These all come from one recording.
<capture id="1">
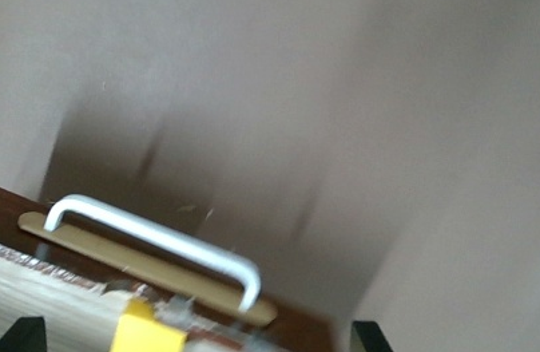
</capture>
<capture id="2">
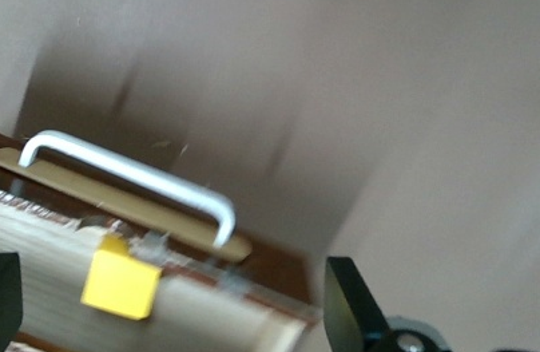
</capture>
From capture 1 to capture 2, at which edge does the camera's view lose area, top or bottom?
top
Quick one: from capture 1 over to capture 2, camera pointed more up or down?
down
